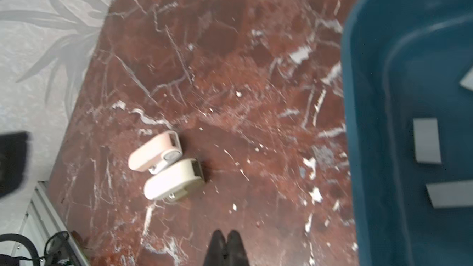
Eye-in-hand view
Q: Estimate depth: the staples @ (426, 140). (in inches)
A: 6.2 inches
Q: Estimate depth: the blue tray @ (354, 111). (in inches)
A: 5.3 inches
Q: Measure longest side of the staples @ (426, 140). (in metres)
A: 0.028 metres
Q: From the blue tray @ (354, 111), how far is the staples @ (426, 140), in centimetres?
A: 6.7 centimetres
